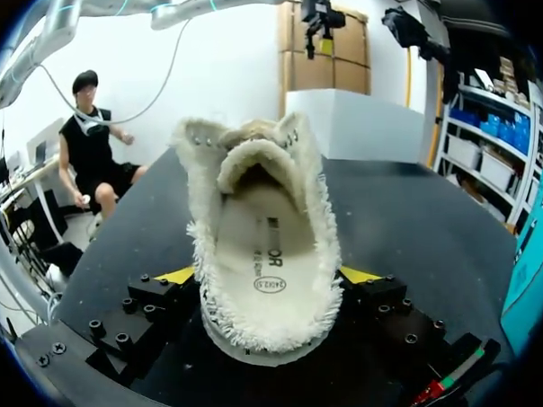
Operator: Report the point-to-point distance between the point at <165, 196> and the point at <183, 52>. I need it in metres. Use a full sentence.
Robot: The actual distance between the point at <165, 196> and the point at <183, 52> is close to 1.497 m.
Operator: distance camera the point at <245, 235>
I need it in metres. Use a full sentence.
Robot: The point at <245, 235> is at a depth of 0.129 m.
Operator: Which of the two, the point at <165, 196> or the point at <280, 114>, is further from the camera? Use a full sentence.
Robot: Between the point at <165, 196> and the point at <280, 114>, the greater distance from the camera belongs to the point at <280, 114>.
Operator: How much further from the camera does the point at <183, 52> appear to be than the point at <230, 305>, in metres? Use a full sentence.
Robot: The point at <183, 52> is more remote from the camera than the point at <230, 305> by 0.936 m.
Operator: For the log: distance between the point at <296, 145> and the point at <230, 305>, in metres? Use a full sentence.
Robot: From the point at <296, 145> to the point at <230, 305> it is 0.105 m.
